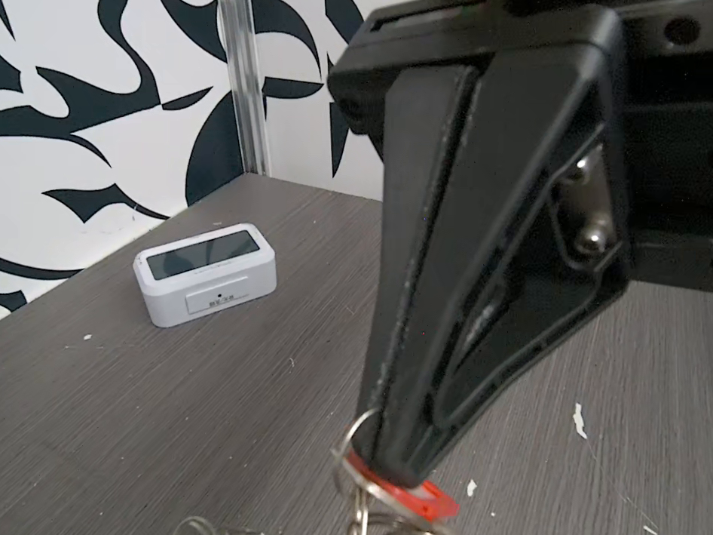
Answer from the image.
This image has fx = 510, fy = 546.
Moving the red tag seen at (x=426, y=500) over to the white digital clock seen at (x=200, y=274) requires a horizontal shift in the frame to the left.
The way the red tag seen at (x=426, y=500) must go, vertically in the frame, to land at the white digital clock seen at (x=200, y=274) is up.
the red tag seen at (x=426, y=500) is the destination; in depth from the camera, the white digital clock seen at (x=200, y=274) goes closer
